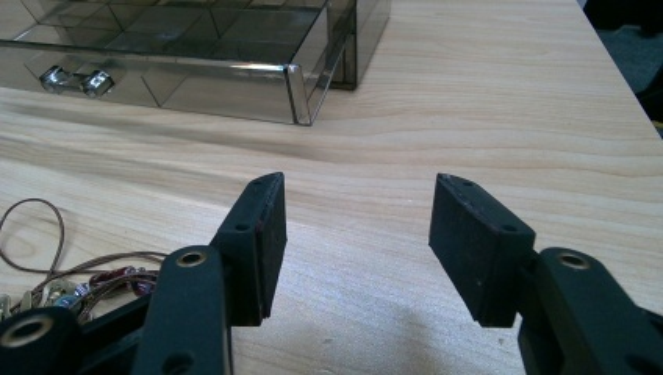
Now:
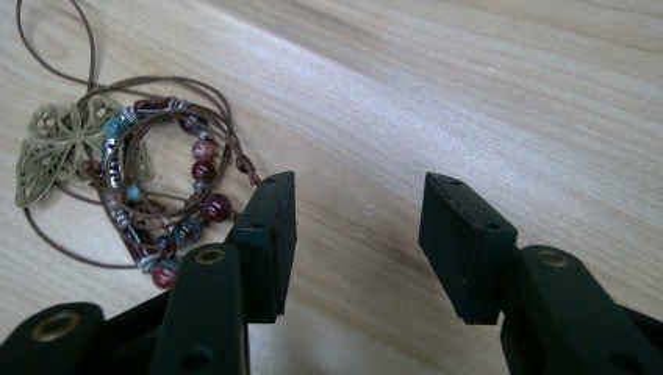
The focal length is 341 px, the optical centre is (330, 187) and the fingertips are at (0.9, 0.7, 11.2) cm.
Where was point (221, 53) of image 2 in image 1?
[179, 228]
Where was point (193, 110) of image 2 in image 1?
[148, 272]
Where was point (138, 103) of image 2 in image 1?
[94, 277]
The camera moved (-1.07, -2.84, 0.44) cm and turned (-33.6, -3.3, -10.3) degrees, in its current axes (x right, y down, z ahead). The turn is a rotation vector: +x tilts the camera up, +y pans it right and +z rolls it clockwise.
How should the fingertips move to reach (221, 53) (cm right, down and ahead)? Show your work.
In image 1: (179, 228)
Lens distortion: small
Corrected for the turn = (179, 228) rotated by (33.6, 3.3, 10.3) degrees = (198, -13)
Disparity in y = -13 − 53 = -66 px
Pixels from centre = -13 − 187 = -200 px
Depth = (focal length × move down − pixels from centre × move ahead) / disparity = (341 × (-2.84) − (-200) × 0.44) / (-66) = (-968.44 − (-88)) / (-66) = -880.44 / (-66) = 13.3 cm
Right of the camera = (x − centre x) × depth / focal length = (221 − 330) × 13.3 / 341 = -4.3 cm
Down from the camera = (y − centre y) × depth / focal length = (53 − 187) × 13.3 / 341 = -5.2 cm
Offset = (right, down, depth) − fingertips = (-4.3, -5.2, 13.3) − (0.9, 0.7, 11.2) = (-5.2, -5.9, 2.1) cm
Between the fingers? no
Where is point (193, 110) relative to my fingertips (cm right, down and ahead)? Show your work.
In image 1: (148, 272)
Lens distortion: small
Corrected for the turn = (148, 272) rotated by (33.6, 3.3, 10.3) degrees = (169, 33)
Disparity in y = 33 − 110 = -77 px
Pixels from centre = 33 − 187 = -154 px
Depth = (focal length × move down − pixels from centre × move ahead) / disparity = (341 × (-2.84) − (-154) × 0.44) / (-77) = (-968.44 − (-67.76)) / (-77) = -900.68 / (-77) = 11.7 cm
Right of the camera = (x − centre x) × depth / focal length = (193 − 330) × 11.7 / 341 = -4.7 cm
Down from the camera = (y − centre y) × depth / focal length = (110 − 187) × 11.7 / 341 = -2.6 cm
Offset = (right, down, depth) − fingertips = (-4.7, -2.6, 11.7) − (0.9, 0.7, 11.2) = (-5.6, -3.3, 0.5) cm
Between the fingers? no
